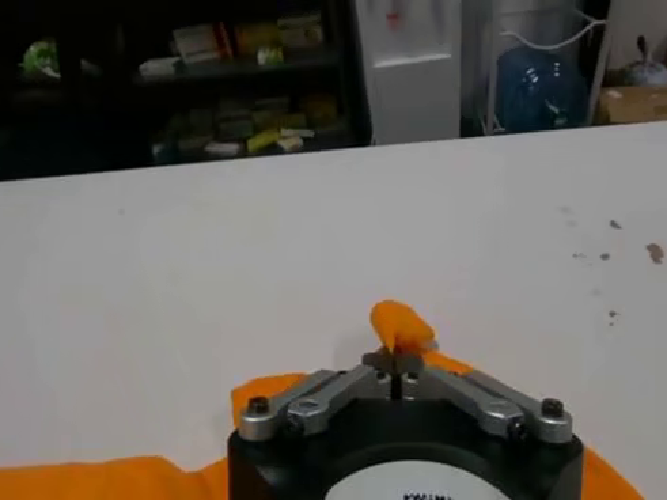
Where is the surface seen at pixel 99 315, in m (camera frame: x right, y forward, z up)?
(-0.153, 0.305, -0.043)

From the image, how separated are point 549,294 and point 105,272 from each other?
30.3 centimetres

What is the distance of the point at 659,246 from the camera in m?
0.255

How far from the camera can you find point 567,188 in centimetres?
30.8

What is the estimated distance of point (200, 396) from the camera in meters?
0.245

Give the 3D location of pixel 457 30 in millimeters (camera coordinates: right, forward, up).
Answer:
(361, 1268, 639)

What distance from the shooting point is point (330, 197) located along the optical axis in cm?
35.2

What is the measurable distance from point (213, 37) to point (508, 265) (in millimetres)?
1612

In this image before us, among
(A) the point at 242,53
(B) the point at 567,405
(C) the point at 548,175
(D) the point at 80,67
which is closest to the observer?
(B) the point at 567,405

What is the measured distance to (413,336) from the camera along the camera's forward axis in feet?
0.786

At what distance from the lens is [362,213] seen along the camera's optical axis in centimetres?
32.9

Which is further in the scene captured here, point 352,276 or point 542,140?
point 542,140

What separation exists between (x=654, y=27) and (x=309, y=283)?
1.903m

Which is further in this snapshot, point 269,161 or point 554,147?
point 269,161

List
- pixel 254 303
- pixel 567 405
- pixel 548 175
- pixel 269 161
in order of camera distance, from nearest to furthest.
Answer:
pixel 567 405
pixel 254 303
pixel 548 175
pixel 269 161

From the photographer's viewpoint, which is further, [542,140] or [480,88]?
[480,88]

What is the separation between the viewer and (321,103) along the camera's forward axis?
69.22 inches

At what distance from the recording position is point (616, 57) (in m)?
1.531

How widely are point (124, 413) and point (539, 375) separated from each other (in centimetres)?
21.9

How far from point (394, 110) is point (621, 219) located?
4.059 feet

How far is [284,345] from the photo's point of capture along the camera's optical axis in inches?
10.16

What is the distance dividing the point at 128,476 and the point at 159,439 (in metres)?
0.021

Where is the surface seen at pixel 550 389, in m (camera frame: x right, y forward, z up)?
(0.106, 0.208, -0.068)
